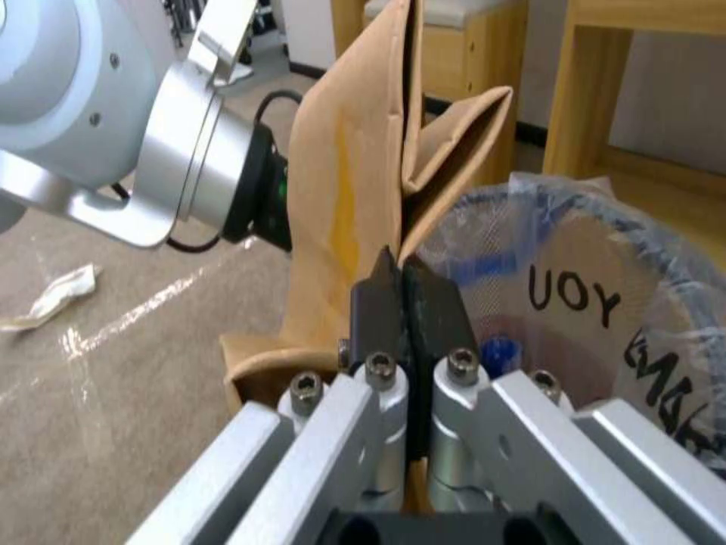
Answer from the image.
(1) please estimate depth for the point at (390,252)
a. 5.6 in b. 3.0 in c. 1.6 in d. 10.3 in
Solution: a. 5.6 in
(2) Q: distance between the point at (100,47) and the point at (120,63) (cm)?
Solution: 1.1 cm
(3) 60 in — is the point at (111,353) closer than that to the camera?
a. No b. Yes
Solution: b. Yes
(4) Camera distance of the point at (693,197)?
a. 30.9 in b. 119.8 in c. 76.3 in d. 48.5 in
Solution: a. 30.9 in
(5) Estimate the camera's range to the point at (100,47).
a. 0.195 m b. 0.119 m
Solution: a. 0.195 m
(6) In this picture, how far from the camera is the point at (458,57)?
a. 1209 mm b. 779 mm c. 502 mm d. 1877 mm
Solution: b. 779 mm
